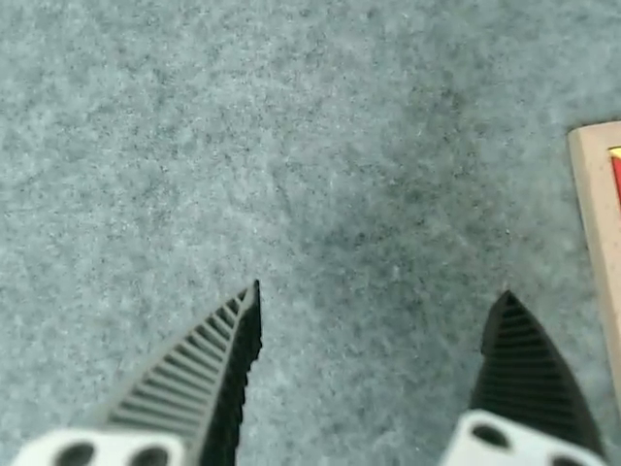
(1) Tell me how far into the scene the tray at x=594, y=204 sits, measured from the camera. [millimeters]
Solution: about 151 mm
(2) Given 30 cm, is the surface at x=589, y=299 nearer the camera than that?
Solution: yes
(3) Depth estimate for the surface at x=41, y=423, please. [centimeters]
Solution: about 17.2 cm
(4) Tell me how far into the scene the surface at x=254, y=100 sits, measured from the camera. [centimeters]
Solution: about 17.4 cm
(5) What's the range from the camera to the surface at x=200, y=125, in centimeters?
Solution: about 17.7 cm
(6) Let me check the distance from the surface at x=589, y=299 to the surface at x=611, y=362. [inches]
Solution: about 1.0 in
